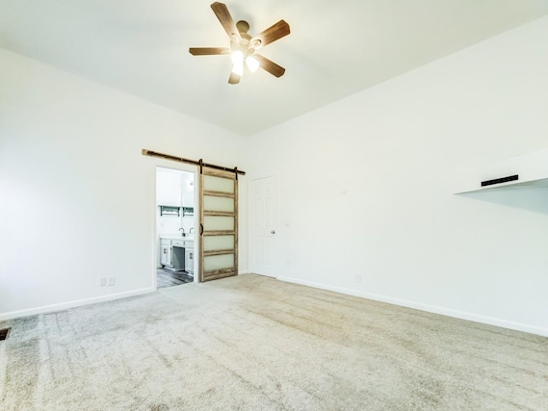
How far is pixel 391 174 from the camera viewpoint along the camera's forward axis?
360cm

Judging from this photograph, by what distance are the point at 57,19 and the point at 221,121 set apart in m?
2.84

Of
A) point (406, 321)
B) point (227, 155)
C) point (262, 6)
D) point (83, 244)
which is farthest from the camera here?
point (227, 155)

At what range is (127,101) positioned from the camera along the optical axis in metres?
3.98

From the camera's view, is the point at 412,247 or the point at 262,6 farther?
the point at 412,247

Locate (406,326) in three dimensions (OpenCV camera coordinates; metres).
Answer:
(1.49, 1.36, 2.73)

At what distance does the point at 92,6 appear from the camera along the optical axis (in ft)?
7.77

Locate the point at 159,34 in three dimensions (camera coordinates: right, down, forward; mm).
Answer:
(-1312, -1956, 2723)

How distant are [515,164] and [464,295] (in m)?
1.59

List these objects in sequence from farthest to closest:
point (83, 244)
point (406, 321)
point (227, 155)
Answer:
point (227, 155)
point (83, 244)
point (406, 321)

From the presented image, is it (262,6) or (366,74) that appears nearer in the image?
(262,6)

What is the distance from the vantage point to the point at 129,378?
178 centimetres

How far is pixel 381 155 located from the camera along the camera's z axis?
372 centimetres

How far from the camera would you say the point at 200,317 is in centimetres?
299

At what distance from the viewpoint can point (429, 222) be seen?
3.24m

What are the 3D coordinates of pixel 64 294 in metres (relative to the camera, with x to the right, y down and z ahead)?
(-2.88, 1.21, 3.25)

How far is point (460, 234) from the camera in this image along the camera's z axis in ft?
9.82

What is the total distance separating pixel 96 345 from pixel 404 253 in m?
3.76

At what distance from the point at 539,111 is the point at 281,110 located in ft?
11.3

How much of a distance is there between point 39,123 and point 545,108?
6030 mm

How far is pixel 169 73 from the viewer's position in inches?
135

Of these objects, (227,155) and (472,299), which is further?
(227,155)

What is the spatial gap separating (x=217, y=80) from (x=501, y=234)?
4139 millimetres
